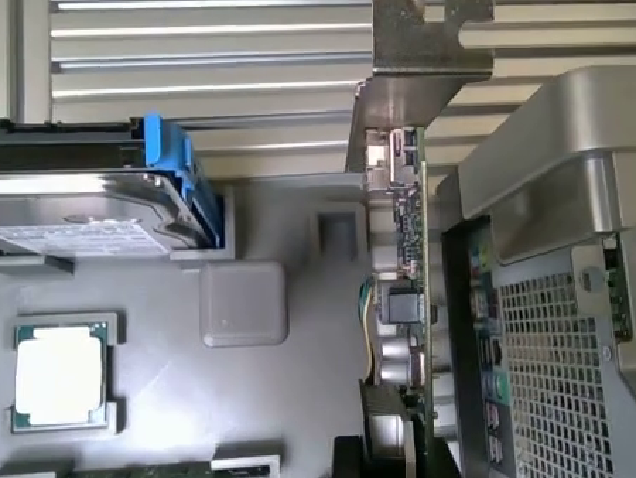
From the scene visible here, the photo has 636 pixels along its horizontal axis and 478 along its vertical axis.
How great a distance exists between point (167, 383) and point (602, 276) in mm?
231

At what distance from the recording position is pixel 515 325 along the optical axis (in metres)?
0.263

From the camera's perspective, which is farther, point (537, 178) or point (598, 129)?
point (537, 178)

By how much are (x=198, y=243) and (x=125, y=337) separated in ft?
0.246

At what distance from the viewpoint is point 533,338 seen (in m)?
0.244

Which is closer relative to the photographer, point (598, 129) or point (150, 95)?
point (598, 129)

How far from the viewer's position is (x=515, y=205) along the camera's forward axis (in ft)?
0.839

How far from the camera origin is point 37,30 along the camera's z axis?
0.348 m

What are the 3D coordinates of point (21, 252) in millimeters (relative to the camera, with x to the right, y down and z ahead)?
(-145, 7, 278)

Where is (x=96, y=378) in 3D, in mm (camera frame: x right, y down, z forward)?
(-116, 73, 296)

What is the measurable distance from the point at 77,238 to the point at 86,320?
0.240 feet

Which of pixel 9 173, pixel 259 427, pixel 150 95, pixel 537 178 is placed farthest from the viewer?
pixel 150 95

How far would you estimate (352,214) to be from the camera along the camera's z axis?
32.8 centimetres

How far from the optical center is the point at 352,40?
0.360m

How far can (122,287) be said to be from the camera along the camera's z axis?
31.8cm

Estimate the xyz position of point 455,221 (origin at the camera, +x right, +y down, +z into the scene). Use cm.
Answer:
(7.7, -1.0, 30.7)

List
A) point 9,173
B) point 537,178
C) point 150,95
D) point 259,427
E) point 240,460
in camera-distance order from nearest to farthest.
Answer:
point 9,173 < point 537,178 < point 240,460 < point 259,427 < point 150,95

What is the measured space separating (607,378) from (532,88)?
23.5 centimetres

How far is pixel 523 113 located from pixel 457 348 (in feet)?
0.501

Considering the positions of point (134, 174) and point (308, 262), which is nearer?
point (134, 174)

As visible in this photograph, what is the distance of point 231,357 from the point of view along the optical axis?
31.7 centimetres

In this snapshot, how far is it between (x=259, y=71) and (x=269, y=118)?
0.031 meters

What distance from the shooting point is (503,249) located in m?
0.273
